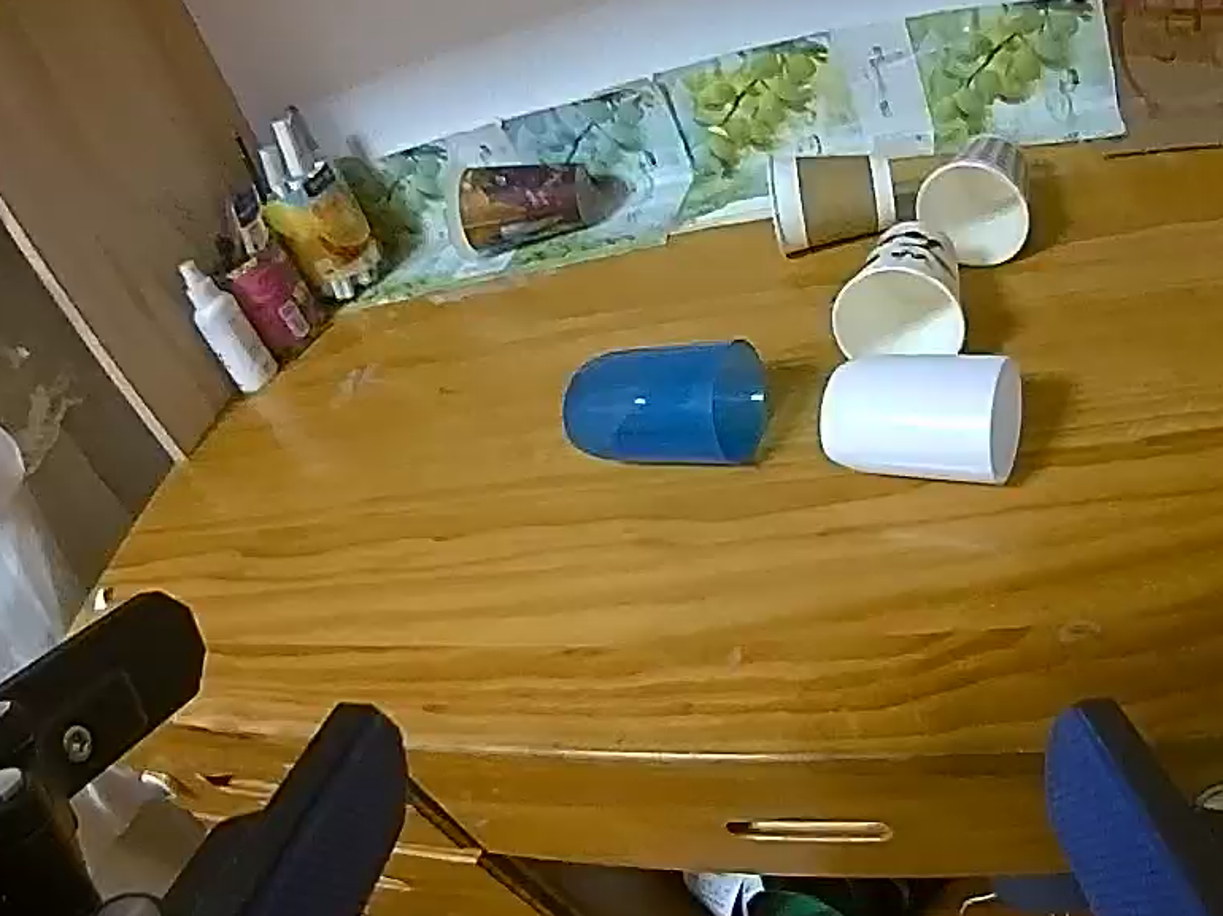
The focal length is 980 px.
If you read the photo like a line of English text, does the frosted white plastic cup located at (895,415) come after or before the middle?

After

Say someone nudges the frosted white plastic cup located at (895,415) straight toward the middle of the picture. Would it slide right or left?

Left

